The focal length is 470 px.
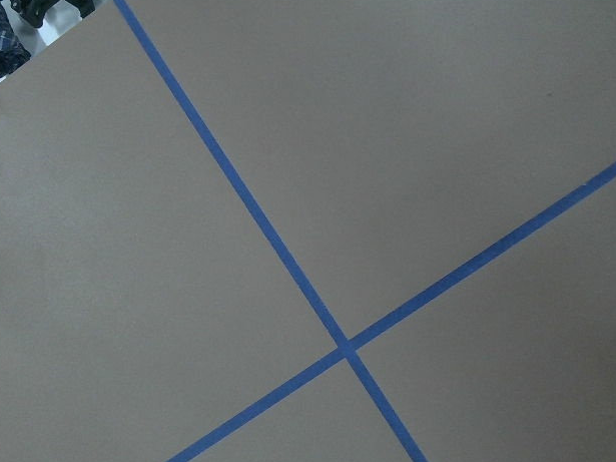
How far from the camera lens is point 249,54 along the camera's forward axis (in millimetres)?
431

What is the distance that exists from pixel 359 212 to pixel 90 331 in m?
0.269

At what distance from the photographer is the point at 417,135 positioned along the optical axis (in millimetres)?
403

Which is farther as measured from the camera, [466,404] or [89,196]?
[89,196]

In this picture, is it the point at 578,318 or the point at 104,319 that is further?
the point at 104,319

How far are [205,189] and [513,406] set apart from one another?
31.8 centimetres

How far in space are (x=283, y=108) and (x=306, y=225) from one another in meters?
0.109

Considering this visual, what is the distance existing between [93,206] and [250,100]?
0.587ft

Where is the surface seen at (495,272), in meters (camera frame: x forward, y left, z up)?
(0.384, -0.154, -0.034)

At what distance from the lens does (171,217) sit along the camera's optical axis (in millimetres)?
427

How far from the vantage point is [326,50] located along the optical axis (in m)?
0.421

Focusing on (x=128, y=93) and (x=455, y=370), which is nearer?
(x=455, y=370)

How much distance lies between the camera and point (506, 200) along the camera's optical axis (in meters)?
0.388

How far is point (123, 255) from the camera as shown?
1.413ft

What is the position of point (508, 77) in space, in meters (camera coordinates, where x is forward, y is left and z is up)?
(0.397, -0.170, 0.130)

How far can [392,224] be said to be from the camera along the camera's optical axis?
399 mm

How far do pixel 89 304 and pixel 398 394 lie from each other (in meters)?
0.289

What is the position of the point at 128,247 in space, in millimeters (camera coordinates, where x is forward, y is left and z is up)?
(431, 166, -15)

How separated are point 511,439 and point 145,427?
12.18 inches

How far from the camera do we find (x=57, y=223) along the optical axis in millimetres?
443

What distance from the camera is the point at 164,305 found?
0.420 meters
